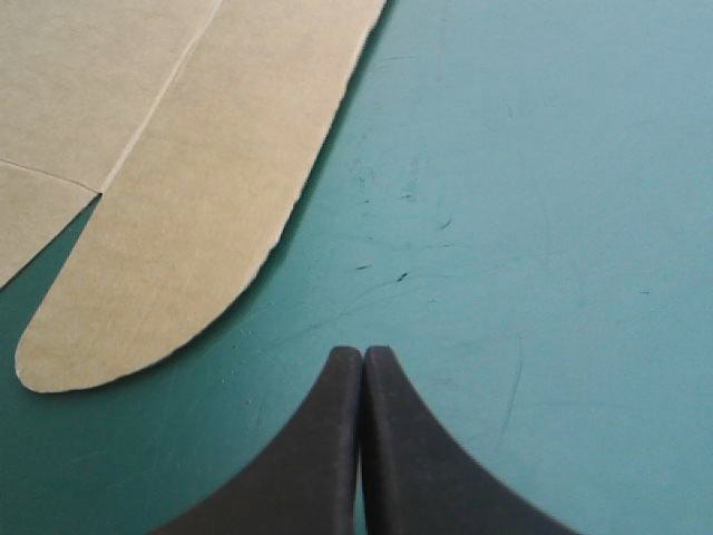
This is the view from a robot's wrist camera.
Of the pair the surface at (438, 17) and the surface at (392, 207), the one farther out is the surface at (438, 17).
Measured in 3D, the distance from the surface at (139, 416) to the surface at (267, 202) is 109 millimeters.
A string stretched from the surface at (351, 251) to the surface at (165, 454) would measure 114 millimeters.
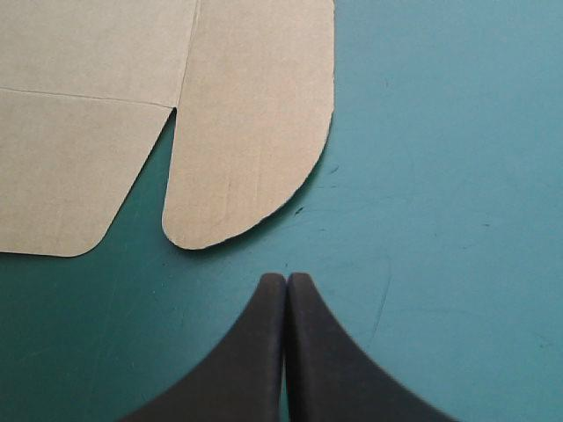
Measured in 3D, the distance from the surface at (79, 226) to the surface at (102, 206) is 16 millimeters.
A string stretched from the surface at (203, 232) to the surface at (518, 268) would measure 170 millimeters.
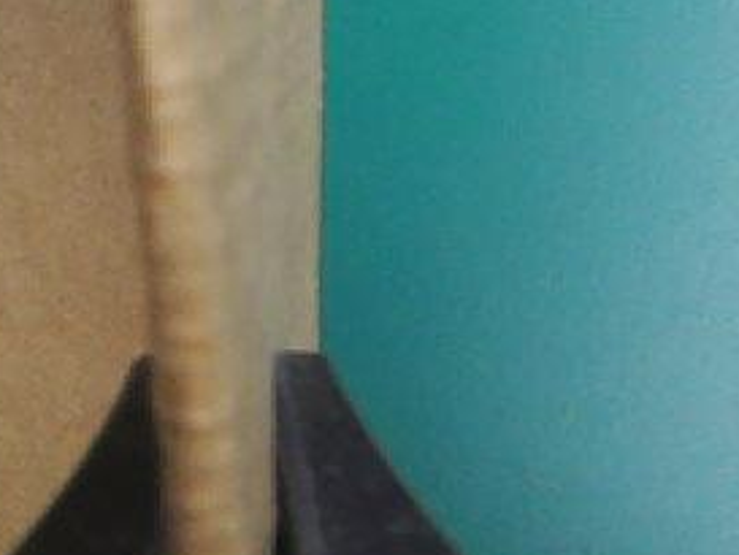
Measured in 3D, the distance from the surface at (548, 515) to the surface at (374, 55) is 162 millimeters.
A string stretched from the surface at (653, 412) to the surface at (431, 215) would measure 90 millimeters.
